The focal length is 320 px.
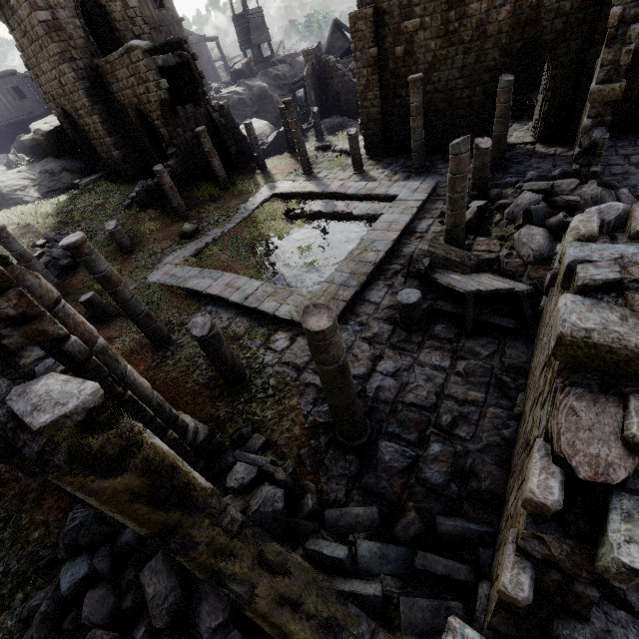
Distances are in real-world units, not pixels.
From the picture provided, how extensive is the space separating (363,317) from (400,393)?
279 cm

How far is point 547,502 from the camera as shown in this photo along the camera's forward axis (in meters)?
2.43

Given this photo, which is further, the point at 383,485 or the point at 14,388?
the point at 383,485

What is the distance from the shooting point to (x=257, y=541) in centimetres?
412

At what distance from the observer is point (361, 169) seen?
1761cm

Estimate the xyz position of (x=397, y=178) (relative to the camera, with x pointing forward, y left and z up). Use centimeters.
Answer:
(1602, -393, 708)

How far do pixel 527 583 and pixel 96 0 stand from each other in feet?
95.7

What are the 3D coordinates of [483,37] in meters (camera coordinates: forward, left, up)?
(13.73, -7.06, 12.12)

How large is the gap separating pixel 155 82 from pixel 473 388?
791 inches

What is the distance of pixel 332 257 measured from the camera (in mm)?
12375

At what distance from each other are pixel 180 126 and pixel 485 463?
21.9 meters

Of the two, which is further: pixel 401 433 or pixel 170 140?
pixel 170 140

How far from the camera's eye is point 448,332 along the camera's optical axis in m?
7.97

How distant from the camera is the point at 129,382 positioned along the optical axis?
4672 millimetres

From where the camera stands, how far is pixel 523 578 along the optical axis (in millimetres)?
2727

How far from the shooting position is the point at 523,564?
280cm

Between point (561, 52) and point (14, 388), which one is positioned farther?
point (561, 52)

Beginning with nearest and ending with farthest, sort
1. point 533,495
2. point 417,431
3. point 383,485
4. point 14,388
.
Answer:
1. point 533,495
2. point 14,388
3. point 383,485
4. point 417,431

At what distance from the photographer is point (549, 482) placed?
2.50m

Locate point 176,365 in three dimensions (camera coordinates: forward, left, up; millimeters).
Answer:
(9242, 4145, -1343)

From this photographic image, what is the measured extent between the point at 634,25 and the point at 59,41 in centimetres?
2500

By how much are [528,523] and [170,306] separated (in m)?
11.9

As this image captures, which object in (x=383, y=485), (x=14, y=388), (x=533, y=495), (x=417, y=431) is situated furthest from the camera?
(x=417, y=431)
